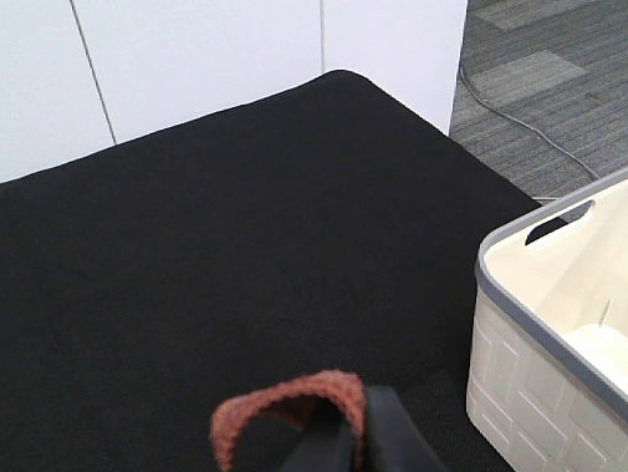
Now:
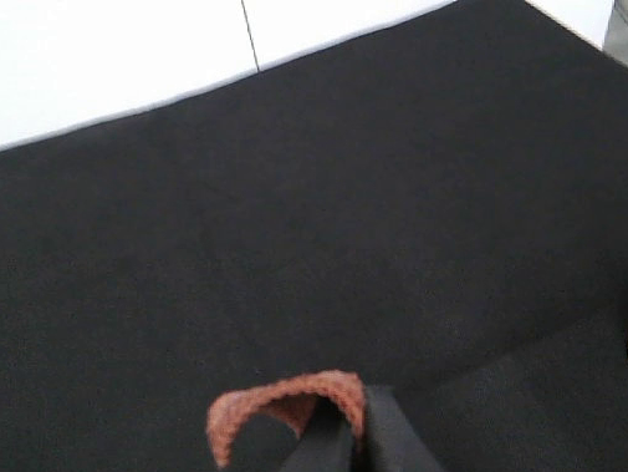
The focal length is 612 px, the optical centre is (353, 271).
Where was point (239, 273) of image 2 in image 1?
[89, 354]
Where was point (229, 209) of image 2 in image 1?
[80, 288]
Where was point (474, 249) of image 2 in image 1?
[327, 317]
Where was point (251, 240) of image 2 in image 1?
[103, 320]
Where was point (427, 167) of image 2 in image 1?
[283, 240]
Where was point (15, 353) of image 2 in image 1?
out of view
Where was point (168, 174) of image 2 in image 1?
[14, 254]
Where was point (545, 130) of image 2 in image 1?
[391, 203]
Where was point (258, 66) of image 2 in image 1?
[114, 139]
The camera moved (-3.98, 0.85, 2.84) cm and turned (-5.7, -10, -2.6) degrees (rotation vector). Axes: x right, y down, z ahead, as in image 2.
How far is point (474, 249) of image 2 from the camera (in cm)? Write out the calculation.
Same point in image 1: (327, 317)
Lens distortion: small
With the camera's turn undone = (327, 317) rotated by (5.7, 10, 2.6) degrees = (434, 257)
Parallax in x = 434 - 474 = -40 px
Pixels from centre = 434 - 353 = 81 px
Depth = (focal length * move right - pixels from centre * move ahead) / parallax = (612 * (-3.98) - 81 * 2.84) / (-40) = (-2435.76 - 230.04) / (-40) = -2665.8 / (-40) = 66.6 cm
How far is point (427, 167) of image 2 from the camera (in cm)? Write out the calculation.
Same point in image 1: (283, 240)
Lens distortion: small
With the camera's turn undone = (283, 240) rotated by (5.7, 10, 2.6) degrees = (393, 178)
Parallax in x = 393 - 427 = -34 px
Pixels from centre = 393 - 353 = 40 px
Depth = (focal length * move right - pixels from centre * move ahead) / parallax = (612 * (-3.98) - 40 * 2.84) / (-34) = (-2435.76 - 113.6) / (-34) = -2549.36 / (-34) = 75.0 cm
